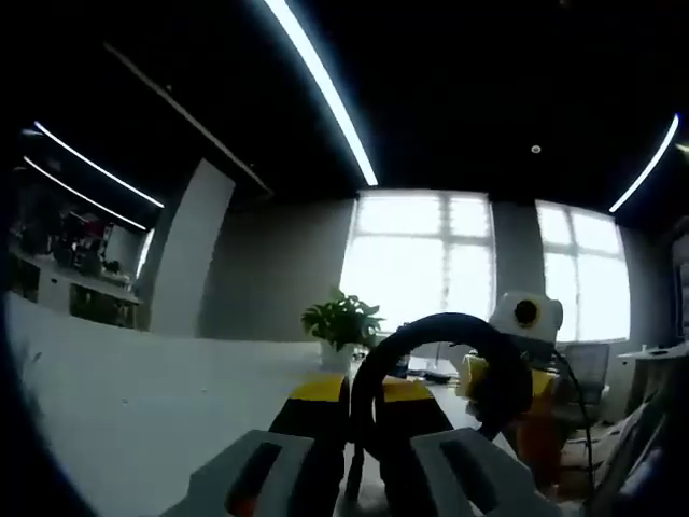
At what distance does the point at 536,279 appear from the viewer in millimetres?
1931

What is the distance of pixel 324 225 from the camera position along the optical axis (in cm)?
285.4

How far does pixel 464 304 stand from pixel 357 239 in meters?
1.42

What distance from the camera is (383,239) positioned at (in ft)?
8.54

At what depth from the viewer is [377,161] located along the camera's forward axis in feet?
8.73

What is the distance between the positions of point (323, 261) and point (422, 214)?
1304mm

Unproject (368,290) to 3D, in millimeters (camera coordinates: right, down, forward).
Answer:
(145, 191, 2491)

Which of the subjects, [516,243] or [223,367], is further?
[516,243]

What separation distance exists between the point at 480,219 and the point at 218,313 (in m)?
3.85

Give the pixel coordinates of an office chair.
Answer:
(587,372)

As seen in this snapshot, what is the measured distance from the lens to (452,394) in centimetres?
65.8

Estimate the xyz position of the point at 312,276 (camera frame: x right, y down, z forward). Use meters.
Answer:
(-0.512, 0.041, 2.704)

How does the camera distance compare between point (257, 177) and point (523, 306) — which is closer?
point (523, 306)

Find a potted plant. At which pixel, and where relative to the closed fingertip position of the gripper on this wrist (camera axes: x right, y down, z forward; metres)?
(342, 323), offset (-0.050, 0.162, 0.812)

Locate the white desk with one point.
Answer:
(140, 399)

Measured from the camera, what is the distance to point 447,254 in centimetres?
234.3

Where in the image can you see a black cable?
[431, 336]

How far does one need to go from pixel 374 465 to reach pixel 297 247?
9.263ft

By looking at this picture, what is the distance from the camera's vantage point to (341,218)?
9.226 ft

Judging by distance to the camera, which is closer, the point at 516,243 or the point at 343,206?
the point at 516,243

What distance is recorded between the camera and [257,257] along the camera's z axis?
9.989ft
